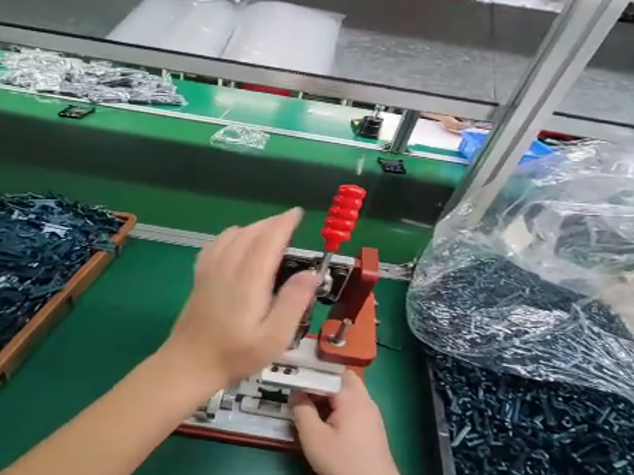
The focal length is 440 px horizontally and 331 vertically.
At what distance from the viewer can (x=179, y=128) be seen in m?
1.126

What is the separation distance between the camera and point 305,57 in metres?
0.533

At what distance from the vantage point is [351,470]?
0.387 meters

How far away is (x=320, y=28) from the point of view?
0.557m

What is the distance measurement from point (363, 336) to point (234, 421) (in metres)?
0.177

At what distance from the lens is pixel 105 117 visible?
1.089 m

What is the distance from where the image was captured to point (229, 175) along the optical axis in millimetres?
1272

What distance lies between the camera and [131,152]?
3.581ft

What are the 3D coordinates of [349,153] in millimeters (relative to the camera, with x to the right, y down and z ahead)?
(106, -375, 1441)

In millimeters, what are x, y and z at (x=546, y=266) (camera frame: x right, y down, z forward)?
(295, 47, 592)

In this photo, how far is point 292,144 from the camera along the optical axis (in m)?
1.258

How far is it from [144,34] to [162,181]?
798 mm

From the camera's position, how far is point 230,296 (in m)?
0.296

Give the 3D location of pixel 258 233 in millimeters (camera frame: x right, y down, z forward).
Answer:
(-42, -5, 316)
